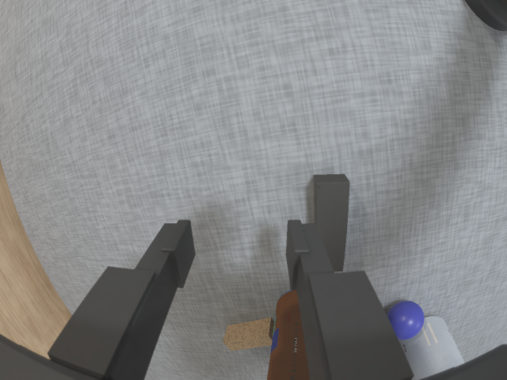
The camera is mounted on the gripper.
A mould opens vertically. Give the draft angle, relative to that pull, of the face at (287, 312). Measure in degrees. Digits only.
0
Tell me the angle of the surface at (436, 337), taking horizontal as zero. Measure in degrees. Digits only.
90
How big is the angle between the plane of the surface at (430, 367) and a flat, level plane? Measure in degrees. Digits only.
90
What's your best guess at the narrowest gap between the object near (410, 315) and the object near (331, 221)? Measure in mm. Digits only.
86
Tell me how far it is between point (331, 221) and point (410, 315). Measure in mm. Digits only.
137
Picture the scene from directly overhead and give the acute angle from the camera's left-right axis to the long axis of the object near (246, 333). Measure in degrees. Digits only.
26
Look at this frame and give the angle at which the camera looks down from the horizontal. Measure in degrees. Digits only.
68
